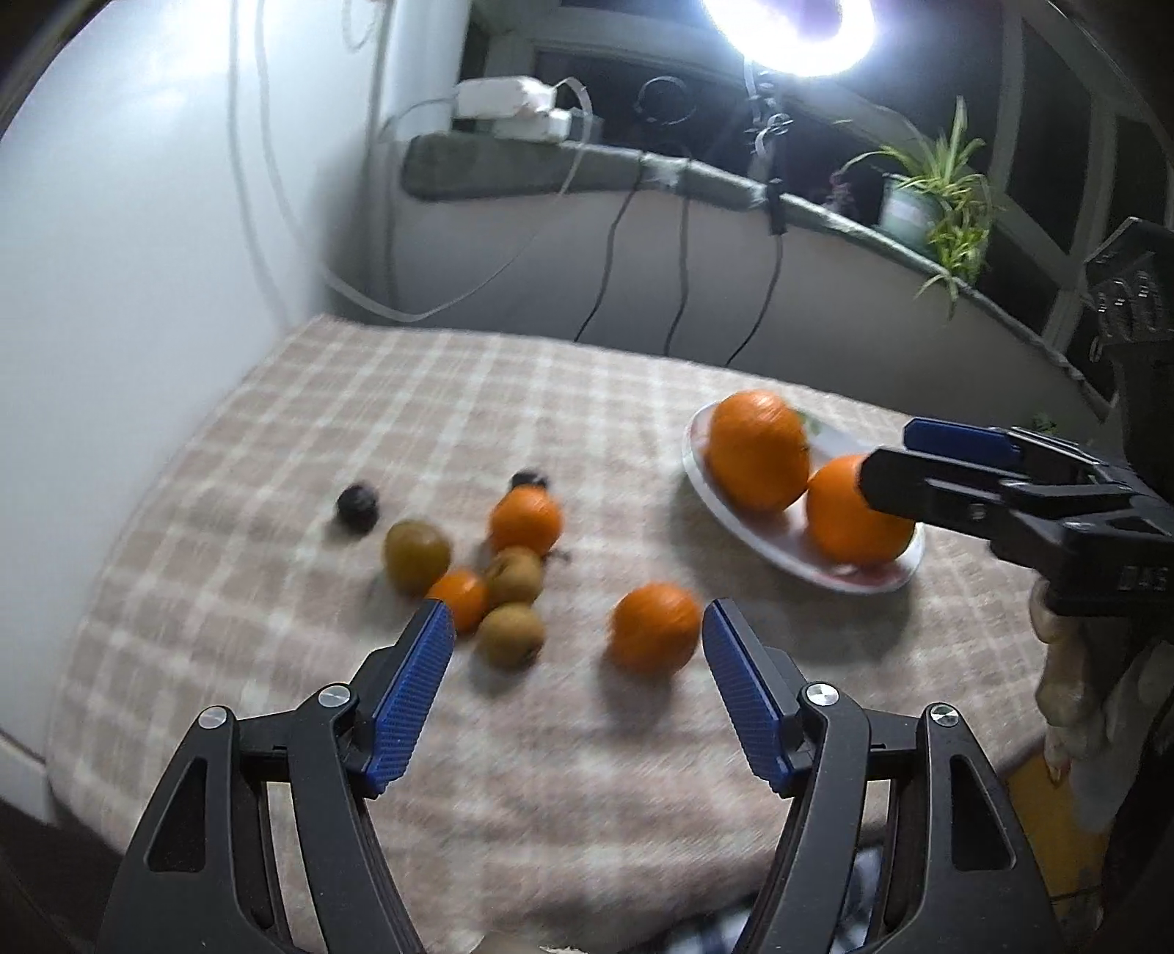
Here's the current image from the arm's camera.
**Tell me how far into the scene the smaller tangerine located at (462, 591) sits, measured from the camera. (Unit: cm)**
About 18 cm.

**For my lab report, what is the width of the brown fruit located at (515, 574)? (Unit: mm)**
Roughly 26 mm.

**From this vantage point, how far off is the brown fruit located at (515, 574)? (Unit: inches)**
Around 7 in.

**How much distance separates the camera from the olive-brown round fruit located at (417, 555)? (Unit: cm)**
Around 18 cm.

